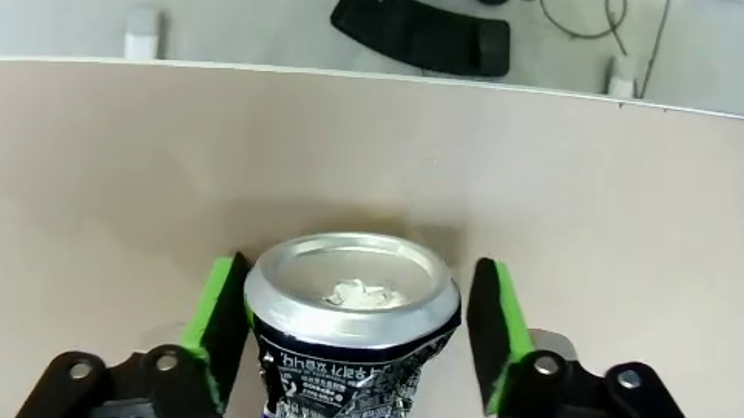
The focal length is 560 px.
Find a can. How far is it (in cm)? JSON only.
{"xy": [354, 310], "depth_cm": 11.4}
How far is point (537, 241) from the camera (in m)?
0.166
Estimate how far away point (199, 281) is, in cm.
15.4
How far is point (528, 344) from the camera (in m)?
0.107
